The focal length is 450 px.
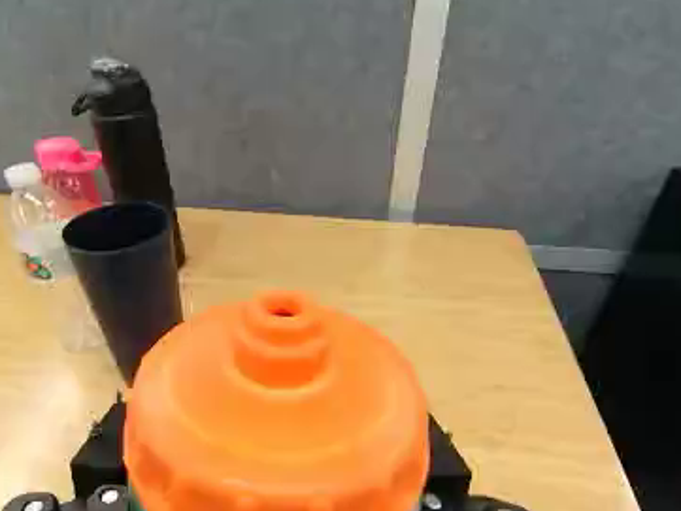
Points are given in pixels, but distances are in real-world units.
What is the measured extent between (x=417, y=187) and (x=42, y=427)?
0.60 meters

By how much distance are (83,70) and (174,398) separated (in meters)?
0.77

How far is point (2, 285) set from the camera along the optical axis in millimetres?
546

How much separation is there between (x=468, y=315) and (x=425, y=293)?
0.195 feet

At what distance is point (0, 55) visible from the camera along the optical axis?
68.1 cm

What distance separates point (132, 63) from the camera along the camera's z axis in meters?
0.68

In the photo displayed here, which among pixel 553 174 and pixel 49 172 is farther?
pixel 553 174

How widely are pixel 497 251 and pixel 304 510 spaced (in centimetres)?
64.2

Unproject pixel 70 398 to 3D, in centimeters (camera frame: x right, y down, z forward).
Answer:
(-26.2, 13.9, 39.5)

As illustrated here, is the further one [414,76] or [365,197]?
[365,197]

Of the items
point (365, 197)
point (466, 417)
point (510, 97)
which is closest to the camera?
point (466, 417)

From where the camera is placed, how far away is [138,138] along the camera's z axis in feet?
1.62

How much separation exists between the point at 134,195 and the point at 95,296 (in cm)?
20.9

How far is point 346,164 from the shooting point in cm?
73.4

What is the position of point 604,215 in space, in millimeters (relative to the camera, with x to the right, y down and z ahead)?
(385, -53, 744)

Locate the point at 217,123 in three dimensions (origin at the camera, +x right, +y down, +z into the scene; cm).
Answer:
(-19.3, -20.5, 71.4)

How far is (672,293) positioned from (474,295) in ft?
0.85

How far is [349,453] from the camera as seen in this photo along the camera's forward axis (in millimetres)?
82

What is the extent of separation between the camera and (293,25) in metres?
0.65

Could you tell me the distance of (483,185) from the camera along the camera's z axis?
0.73 m

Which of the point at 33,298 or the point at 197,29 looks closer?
the point at 33,298

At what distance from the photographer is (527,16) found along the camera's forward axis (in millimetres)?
625

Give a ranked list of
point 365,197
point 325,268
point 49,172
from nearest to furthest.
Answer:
1. point 49,172
2. point 325,268
3. point 365,197
